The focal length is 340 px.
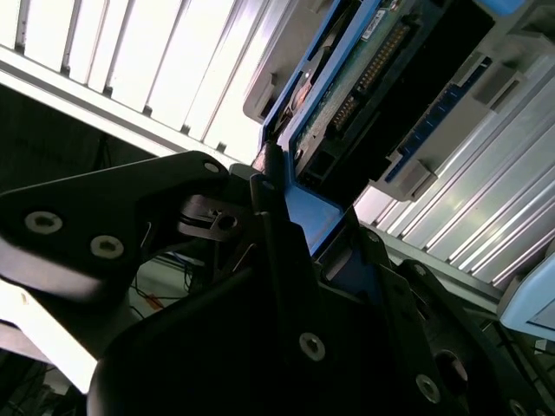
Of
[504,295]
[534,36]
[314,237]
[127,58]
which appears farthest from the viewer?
[504,295]

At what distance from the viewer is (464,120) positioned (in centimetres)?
33.1

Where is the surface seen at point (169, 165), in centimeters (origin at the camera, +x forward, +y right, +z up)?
(10.0, -3.1, 1.2)

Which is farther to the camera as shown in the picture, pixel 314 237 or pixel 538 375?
pixel 538 375

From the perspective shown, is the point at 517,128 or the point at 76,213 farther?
the point at 517,128

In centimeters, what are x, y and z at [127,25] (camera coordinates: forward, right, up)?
(29.6, -13.0, 15.7)

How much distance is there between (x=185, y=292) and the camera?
1.400 meters

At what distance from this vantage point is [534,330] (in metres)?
0.449

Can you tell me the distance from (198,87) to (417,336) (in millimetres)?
302

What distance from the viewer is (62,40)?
0.302 m

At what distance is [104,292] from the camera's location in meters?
0.066

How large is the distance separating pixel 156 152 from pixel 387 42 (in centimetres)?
29.5

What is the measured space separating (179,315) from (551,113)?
410 millimetres

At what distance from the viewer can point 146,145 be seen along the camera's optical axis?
0.353 m

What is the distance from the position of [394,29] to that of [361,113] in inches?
1.09

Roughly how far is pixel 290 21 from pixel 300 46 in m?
0.021

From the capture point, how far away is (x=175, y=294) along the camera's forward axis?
1.408m

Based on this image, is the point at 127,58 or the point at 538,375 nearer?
the point at 127,58

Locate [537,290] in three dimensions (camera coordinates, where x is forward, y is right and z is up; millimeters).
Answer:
(407, 313, -102)

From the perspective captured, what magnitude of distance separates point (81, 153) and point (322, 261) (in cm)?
134.2

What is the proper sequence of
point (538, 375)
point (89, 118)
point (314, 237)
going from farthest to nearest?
point (538, 375) → point (89, 118) → point (314, 237)

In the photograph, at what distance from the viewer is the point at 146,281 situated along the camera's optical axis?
137.7 cm

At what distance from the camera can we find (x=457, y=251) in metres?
0.428
